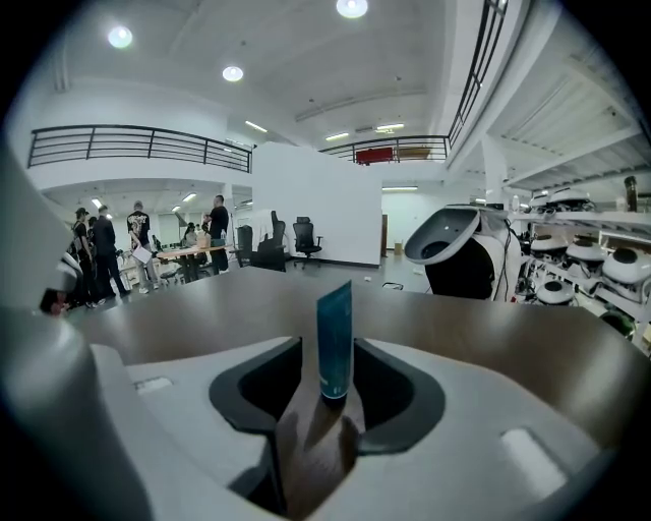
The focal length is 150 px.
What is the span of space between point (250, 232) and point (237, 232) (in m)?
2.373

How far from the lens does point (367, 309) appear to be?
26.6cm

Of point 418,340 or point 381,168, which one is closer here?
point 418,340

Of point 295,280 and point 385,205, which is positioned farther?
point 385,205

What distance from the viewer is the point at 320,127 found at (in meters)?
5.784

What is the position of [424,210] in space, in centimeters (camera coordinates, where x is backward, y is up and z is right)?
(-443.5, 181.2, 319.5)

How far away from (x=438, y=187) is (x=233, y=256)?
669.9 centimetres

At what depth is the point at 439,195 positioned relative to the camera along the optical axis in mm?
4116

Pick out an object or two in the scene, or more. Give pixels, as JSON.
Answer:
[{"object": "teal tube", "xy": [335, 341]}]

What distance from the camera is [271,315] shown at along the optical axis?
24.9 centimetres

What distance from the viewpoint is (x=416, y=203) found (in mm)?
4502

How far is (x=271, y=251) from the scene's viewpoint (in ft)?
6.235

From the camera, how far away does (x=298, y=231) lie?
3468 millimetres

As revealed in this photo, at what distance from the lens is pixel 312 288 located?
0.367 meters

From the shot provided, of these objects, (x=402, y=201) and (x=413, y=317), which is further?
(x=402, y=201)

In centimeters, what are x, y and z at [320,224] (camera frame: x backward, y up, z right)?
(-354.5, 95.5, -16.0)

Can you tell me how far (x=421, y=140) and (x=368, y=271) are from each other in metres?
4.406

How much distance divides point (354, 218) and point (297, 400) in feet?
11.098
